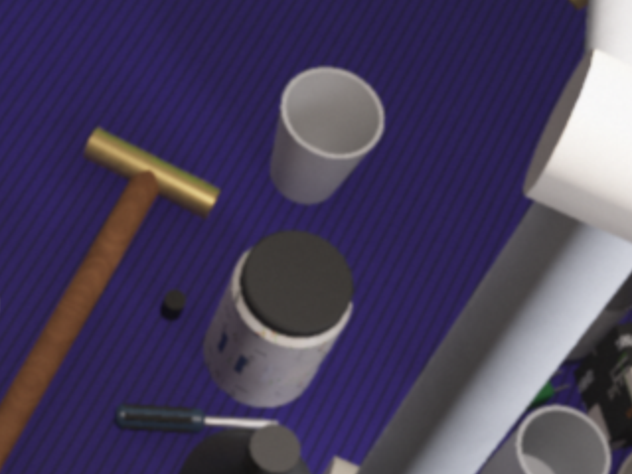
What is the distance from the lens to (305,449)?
144.4 centimetres

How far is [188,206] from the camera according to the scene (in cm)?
150.0

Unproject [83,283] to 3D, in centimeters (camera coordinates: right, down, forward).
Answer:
(-17.7, 3.5, 143.6)

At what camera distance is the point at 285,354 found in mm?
1360

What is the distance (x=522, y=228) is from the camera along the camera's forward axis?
970mm

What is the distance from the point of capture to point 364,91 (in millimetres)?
1497

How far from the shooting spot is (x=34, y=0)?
1574 mm

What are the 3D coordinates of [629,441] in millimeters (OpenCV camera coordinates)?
(245, 160, 1494)

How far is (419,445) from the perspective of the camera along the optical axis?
1.106 metres

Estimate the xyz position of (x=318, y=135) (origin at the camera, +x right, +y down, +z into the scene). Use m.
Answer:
(0.002, -0.083, 1.556)

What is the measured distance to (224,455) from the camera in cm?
113.3

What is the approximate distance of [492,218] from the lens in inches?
62.30
